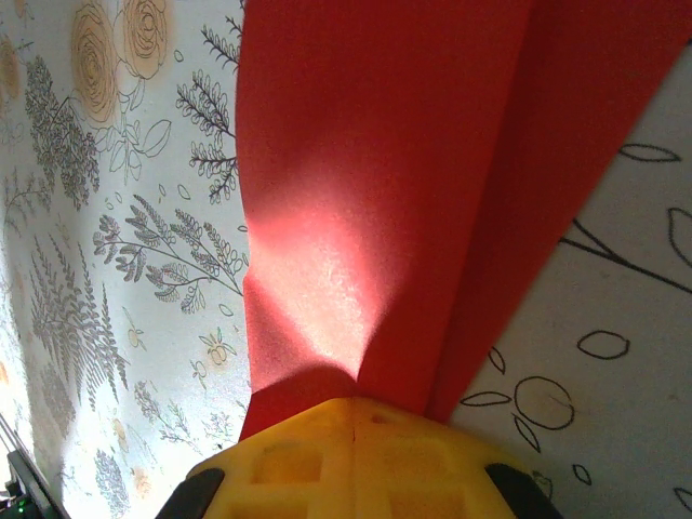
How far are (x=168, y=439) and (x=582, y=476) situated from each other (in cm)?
15.6

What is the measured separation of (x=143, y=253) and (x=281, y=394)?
0.08 m

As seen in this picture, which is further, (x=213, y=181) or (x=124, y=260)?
(x=124, y=260)

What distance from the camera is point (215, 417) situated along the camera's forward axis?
139 mm

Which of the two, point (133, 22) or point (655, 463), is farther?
point (133, 22)

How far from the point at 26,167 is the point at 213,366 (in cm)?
18.2

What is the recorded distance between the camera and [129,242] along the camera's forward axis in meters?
0.16

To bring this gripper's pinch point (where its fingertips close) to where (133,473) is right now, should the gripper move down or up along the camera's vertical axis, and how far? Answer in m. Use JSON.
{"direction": "down", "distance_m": 0.071}

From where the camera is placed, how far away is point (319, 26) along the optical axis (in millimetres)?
75

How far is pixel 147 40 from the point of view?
122mm

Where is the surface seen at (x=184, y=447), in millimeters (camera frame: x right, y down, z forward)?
(-63, 72, 160)

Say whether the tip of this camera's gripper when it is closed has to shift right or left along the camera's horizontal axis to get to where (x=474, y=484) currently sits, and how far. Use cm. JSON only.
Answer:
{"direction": "right", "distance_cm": 1.6}

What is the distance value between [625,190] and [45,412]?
1.292ft

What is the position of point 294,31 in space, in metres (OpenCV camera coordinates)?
(-0.010, -0.043, 0.079)

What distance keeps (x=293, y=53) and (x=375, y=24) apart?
20mm

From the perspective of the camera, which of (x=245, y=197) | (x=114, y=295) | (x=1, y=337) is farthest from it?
(x=1, y=337)

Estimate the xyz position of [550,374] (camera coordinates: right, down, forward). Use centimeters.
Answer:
(3.1, 1.8, 6.5)

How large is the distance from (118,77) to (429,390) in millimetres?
138

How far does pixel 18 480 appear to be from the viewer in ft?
1.41

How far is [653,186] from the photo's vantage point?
0.171 feet

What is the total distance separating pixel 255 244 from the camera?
0.10 metres

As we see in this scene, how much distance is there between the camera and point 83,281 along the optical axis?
0.656ft

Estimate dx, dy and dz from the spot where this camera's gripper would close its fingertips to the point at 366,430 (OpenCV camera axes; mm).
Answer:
(2, -5, -19)

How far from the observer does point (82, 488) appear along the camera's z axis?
11.19 inches

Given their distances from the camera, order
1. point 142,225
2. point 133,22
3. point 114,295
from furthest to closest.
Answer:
point 114,295 → point 142,225 → point 133,22

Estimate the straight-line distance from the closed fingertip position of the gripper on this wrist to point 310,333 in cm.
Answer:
2.1

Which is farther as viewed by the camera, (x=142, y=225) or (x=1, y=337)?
(x=1, y=337)
